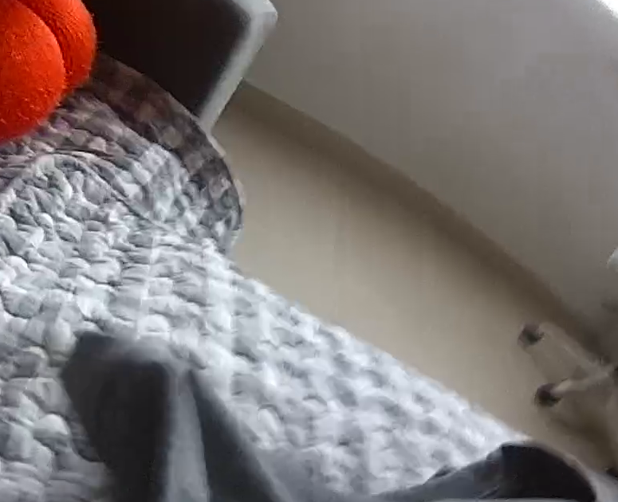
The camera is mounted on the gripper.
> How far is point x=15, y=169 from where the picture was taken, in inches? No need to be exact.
13 inches.
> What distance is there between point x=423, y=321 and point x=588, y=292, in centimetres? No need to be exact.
102 centimetres.
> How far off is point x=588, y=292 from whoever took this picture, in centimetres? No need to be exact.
219 centimetres.
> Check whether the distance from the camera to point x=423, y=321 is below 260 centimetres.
Yes.
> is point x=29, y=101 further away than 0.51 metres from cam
No.
